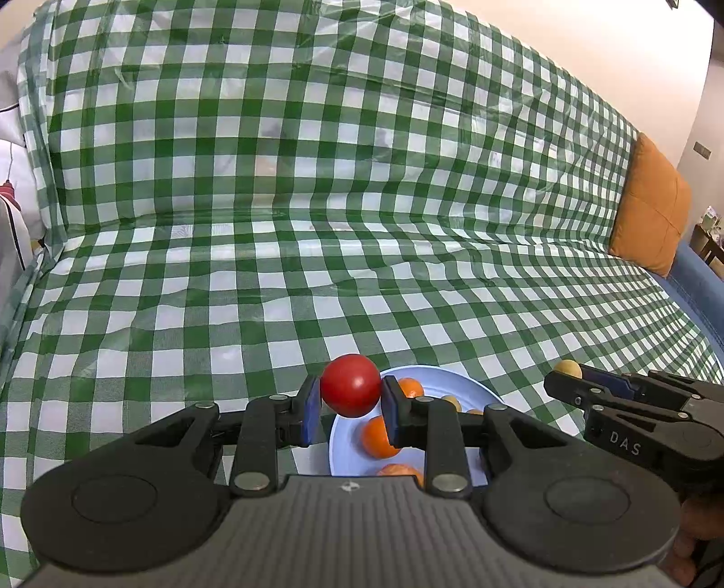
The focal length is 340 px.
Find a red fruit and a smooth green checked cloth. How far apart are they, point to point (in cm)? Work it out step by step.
Red fruit: pixel (351, 384), depth ≈ 14.3 cm
Smooth green checked cloth: pixel (316, 204), depth ≈ 53.5 cm
Gap across the image ≈ 20.5 cm
Depth gap = 53.5 - 14.3 = 39.2 cm
Straight-line distance = √(gap across the image² + depth gap²) = √(20.5² + 39.2²) = 44.2 cm
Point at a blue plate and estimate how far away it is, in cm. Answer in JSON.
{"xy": [434, 377], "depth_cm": 34.2}
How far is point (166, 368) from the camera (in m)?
0.293
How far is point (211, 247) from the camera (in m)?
0.437
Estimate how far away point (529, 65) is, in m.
0.507
